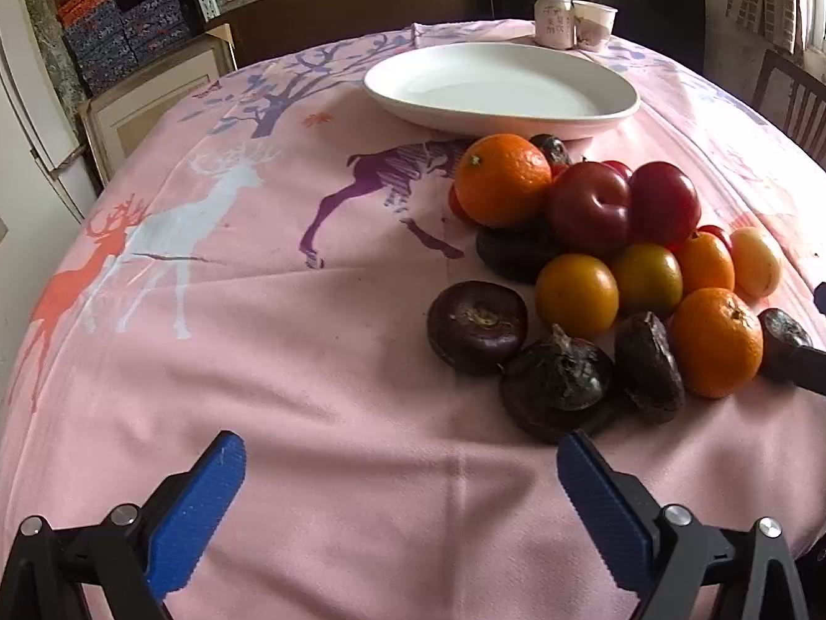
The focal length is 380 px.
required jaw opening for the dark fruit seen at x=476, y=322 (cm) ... 4.0
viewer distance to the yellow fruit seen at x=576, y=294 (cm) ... 13.4
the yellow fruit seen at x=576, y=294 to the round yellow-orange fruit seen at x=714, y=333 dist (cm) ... 6.0
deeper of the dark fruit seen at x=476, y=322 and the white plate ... white plate
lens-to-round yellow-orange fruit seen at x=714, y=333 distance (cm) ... 10.8
